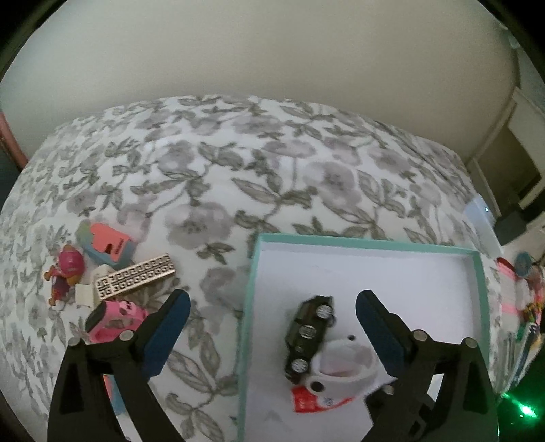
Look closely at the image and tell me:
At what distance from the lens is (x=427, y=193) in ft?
0.821

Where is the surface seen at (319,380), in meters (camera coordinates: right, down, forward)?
(0.032, 0.098, 0.112)

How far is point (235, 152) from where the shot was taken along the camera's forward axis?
0.256 metres

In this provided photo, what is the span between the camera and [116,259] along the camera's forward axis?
16.6cm

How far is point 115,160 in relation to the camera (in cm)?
25.5

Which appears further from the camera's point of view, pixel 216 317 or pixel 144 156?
pixel 144 156

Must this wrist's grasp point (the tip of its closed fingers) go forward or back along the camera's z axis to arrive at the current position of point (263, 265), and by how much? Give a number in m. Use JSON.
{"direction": "forward", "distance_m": 0.059}

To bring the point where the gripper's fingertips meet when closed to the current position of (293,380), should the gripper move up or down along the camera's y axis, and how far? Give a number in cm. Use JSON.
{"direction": "down", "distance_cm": 7.1}

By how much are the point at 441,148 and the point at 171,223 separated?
0.534 metres

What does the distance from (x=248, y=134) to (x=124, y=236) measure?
0.214 m

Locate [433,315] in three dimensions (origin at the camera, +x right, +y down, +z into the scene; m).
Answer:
(0.180, 0.091, 0.168)

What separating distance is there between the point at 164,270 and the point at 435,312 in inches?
11.29

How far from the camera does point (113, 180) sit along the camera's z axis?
0.236 meters

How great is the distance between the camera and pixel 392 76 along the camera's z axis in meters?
0.267

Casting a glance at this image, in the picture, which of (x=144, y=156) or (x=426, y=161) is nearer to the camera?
(x=144, y=156)

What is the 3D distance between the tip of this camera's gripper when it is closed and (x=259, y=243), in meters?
0.049

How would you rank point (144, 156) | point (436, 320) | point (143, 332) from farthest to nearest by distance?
point (144, 156), point (436, 320), point (143, 332)

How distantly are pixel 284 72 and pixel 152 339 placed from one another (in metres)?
0.436

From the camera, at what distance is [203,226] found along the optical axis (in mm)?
209

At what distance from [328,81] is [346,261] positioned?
0.344 metres

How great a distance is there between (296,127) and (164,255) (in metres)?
0.258

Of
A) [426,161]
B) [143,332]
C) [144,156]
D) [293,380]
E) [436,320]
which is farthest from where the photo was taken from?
[426,161]

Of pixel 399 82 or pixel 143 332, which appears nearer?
pixel 143 332

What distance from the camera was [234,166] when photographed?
0.247 m

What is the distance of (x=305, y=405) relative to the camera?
0.386 ft

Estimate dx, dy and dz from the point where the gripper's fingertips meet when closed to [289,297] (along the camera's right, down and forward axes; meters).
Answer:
(0.015, 0.021, 0.048)

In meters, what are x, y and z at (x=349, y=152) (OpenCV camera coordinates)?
(0.113, -0.118, 0.274)
